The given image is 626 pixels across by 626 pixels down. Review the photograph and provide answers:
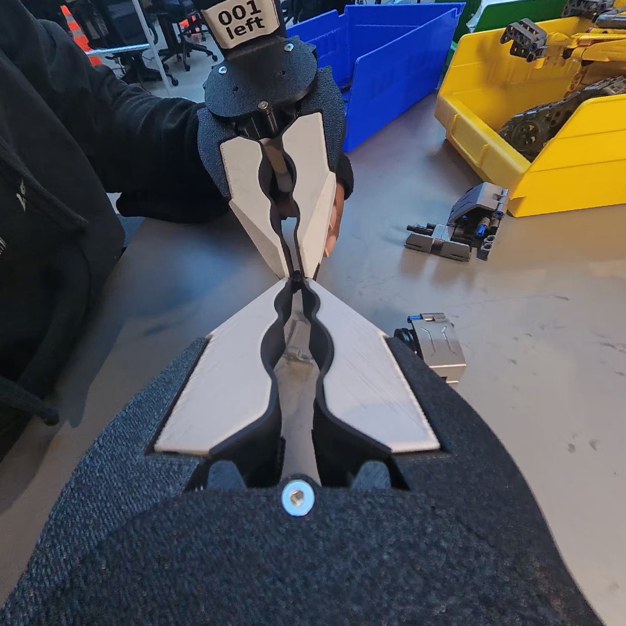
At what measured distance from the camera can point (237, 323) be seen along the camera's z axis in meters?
0.10

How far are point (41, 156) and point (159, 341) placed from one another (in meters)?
0.18

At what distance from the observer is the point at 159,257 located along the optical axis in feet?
0.99

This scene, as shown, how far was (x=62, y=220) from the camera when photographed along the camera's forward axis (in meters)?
0.23

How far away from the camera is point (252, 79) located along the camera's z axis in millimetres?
176

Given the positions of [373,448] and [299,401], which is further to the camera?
[299,401]

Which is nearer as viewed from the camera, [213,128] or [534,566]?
[534,566]

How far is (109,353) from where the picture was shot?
9.13 inches

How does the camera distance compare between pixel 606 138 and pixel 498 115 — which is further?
pixel 498 115

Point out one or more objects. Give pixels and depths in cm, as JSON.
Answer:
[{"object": "blue bin", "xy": [386, 57], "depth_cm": 34.3}, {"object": "grey block assembly", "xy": [461, 225], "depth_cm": 26.6}, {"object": "tracked model", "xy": [530, 131], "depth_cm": 32.3}]

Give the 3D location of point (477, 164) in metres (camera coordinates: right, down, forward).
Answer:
(0.166, -0.151, 0.300)

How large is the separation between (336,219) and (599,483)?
0.21 m

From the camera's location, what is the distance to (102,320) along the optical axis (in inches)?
10.00

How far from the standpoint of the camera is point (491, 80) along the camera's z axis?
35.7 centimetres

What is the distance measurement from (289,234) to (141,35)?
140.88 inches

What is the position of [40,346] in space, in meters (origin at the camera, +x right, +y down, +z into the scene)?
(-0.204, 0.025, 0.209)

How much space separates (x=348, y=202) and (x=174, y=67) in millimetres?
4685

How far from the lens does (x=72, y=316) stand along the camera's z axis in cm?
23.9
